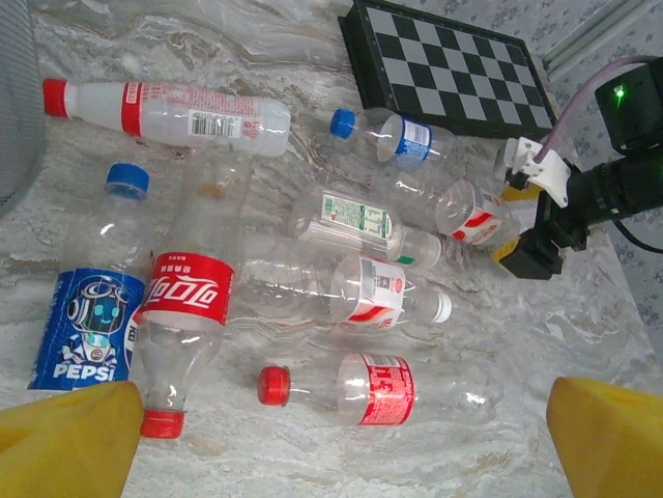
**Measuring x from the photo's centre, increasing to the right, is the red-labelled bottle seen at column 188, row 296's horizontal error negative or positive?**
Negative

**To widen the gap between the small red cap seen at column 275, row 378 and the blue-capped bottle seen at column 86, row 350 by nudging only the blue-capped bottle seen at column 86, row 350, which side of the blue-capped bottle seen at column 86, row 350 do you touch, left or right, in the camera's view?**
Right

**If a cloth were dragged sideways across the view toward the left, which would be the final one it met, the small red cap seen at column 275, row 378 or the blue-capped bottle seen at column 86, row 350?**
The blue-capped bottle

